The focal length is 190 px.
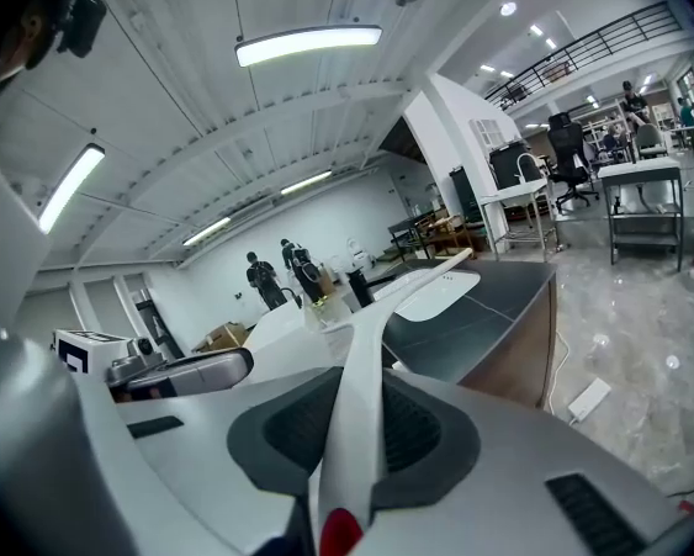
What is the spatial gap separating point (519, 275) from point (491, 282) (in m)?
0.084

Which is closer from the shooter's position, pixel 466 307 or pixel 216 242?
pixel 466 307

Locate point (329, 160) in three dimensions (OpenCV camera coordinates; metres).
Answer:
(-0.418, -2.673, 3.867)

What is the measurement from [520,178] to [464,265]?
205.6cm

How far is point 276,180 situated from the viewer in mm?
3542

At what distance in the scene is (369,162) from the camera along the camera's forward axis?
188.62 inches

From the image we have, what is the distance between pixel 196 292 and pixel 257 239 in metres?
2.333

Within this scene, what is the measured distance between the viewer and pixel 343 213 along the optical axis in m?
5.100

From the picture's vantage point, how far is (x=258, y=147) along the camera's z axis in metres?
2.445

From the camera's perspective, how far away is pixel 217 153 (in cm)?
205.2

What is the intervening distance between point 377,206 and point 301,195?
2.181 m

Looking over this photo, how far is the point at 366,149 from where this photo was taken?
3926 mm

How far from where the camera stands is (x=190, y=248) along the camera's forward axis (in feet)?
14.040

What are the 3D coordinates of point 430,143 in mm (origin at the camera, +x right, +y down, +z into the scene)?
(1439, -2370, 2677)

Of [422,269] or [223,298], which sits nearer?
[422,269]

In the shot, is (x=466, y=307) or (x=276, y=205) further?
(x=276, y=205)

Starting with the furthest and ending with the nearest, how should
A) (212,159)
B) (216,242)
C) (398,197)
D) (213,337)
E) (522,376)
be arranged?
1. (398,197)
2. (216,242)
3. (213,337)
4. (212,159)
5. (522,376)

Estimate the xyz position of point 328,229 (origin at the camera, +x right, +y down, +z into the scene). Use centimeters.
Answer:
(-51.8, -133.3, 508.4)

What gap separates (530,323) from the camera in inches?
12.61

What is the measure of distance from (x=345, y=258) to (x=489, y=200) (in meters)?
3.929

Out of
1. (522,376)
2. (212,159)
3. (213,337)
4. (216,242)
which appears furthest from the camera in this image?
(216,242)

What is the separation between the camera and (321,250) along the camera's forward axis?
5127 millimetres

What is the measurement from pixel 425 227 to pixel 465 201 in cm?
83.7
